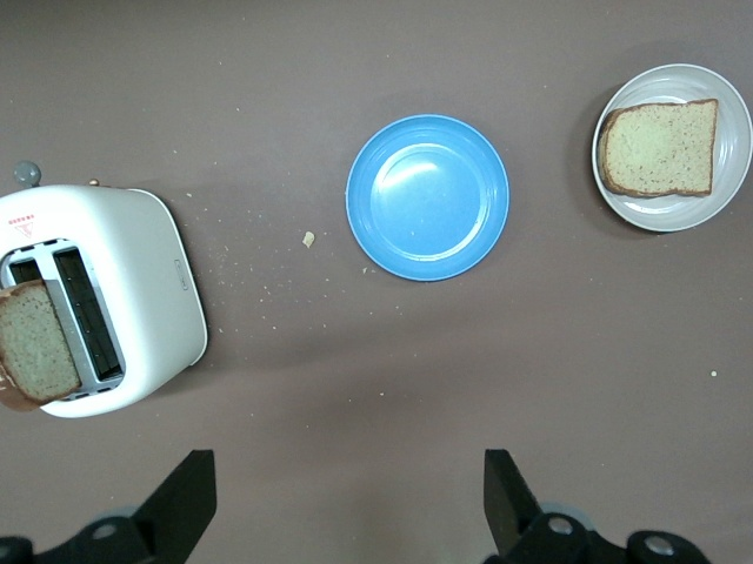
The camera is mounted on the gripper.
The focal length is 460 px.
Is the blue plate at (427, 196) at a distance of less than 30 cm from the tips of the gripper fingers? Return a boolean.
false
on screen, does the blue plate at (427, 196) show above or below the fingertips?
above
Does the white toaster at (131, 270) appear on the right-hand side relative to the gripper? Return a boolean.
false
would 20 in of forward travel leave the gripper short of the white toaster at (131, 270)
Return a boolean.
false
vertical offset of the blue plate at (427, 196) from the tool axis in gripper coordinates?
up 13.8 cm
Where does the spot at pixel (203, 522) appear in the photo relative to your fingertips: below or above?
below
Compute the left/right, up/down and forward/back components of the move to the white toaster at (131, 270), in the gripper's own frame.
left 22.9 cm, up 5.4 cm, forward 27.6 cm
